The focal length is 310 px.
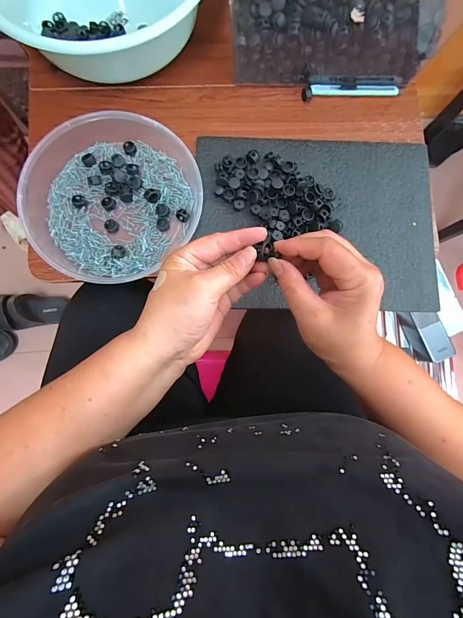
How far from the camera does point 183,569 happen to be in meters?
0.144

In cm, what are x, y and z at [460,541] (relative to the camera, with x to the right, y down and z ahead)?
(11.2, 11.3, 15.1)

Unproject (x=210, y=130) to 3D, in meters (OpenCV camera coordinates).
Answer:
(-0.032, -0.268, 0.466)

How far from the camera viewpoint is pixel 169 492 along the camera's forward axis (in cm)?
16.6

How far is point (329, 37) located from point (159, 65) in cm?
26.1

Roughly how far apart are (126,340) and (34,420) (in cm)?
8.5

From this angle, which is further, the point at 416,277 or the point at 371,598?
the point at 416,277

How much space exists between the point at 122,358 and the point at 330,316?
0.161 meters

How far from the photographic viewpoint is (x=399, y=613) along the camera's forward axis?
0.136m

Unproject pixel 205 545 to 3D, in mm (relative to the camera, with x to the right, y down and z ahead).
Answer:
(-13, 119, 157)

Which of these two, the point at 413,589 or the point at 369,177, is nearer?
the point at 413,589

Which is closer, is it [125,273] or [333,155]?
[125,273]

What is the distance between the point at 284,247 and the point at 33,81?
49.8 centimetres

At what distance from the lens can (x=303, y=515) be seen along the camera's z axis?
0.165 meters

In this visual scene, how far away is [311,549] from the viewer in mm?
156

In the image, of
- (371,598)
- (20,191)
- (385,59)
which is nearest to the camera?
(371,598)

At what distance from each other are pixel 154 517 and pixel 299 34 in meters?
0.556

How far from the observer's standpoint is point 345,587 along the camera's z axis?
145 mm

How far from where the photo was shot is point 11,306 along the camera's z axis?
84.1 centimetres

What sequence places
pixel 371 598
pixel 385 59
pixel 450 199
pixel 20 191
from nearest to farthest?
1. pixel 371 598
2. pixel 20 191
3. pixel 385 59
4. pixel 450 199

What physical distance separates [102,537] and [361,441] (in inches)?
6.27

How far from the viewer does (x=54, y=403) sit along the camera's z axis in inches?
9.12

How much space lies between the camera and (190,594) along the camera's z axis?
0.138 metres
